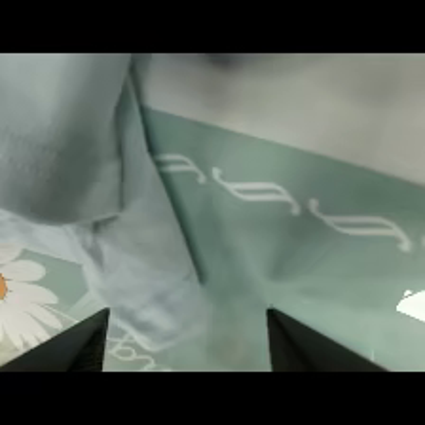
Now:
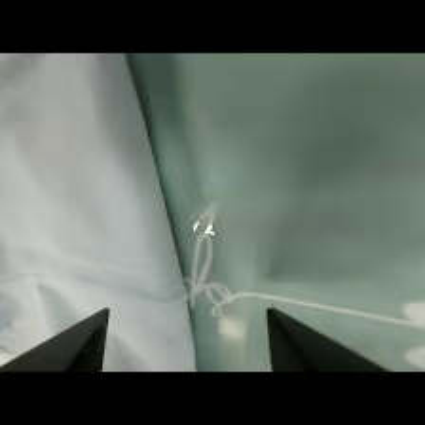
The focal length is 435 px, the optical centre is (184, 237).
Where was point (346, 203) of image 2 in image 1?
out of view
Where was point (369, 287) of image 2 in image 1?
out of view
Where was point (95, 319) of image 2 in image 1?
on the gripper
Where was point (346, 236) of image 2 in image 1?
out of view
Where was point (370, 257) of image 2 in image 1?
out of view
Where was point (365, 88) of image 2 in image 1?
out of view
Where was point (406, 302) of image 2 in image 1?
out of view
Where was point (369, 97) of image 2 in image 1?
out of view
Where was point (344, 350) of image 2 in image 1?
on the gripper
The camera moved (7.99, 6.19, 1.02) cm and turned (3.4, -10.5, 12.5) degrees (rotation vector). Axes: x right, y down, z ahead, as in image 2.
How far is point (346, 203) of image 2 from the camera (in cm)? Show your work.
Match in image 1: out of view, so can't triangulate
Estimated depth ≈ 13.5 cm
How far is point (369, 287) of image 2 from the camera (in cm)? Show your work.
Match in image 1: out of view, so can't triangulate
Estimated depth ≈ 14.7 cm
